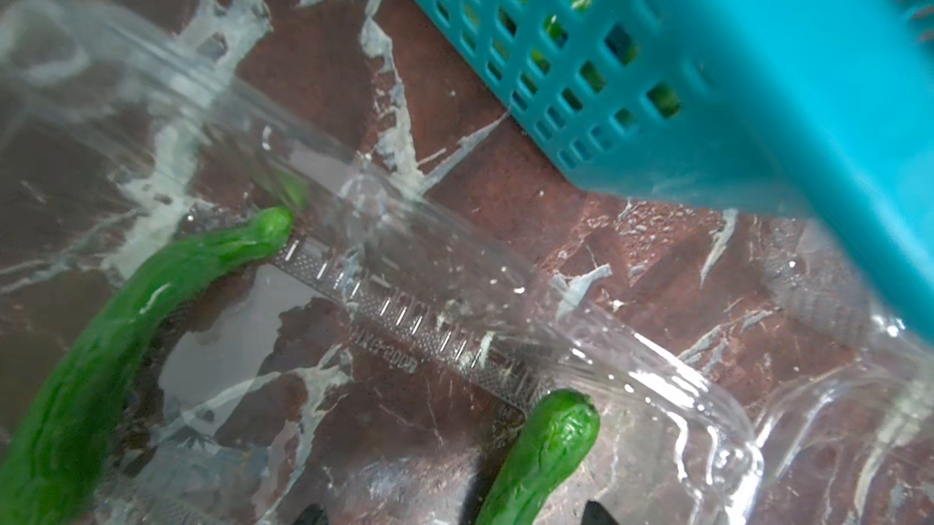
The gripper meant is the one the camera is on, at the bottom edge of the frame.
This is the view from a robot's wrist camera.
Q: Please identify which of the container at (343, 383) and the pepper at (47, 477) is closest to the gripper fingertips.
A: container
